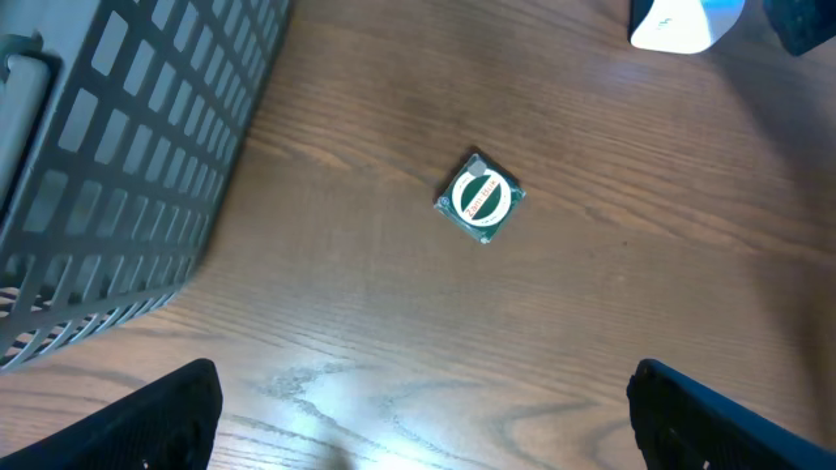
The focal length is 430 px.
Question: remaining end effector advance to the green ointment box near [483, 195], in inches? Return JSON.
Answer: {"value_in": 12.2}

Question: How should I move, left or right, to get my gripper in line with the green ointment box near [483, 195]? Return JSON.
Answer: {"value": "right"}

